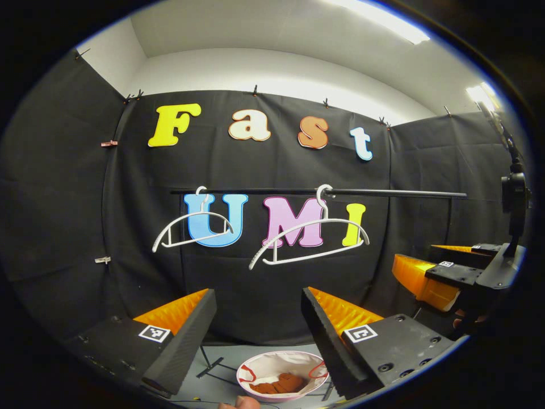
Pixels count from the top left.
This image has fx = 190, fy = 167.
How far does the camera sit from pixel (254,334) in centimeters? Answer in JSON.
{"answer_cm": 91.0}

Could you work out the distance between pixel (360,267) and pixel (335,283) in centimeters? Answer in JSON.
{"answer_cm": 22.3}

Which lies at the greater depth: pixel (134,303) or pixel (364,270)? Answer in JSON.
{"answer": "pixel (364,270)"}

